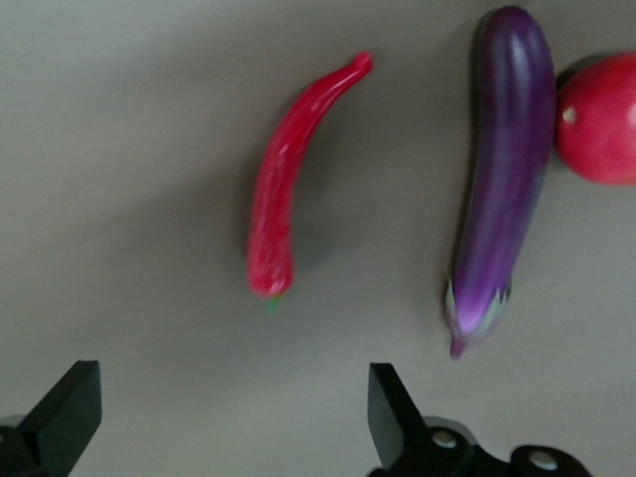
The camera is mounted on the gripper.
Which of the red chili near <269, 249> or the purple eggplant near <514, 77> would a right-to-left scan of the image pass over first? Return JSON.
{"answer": "the purple eggplant"}

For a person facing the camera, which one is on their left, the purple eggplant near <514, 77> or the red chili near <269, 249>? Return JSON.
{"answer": "the purple eggplant"}

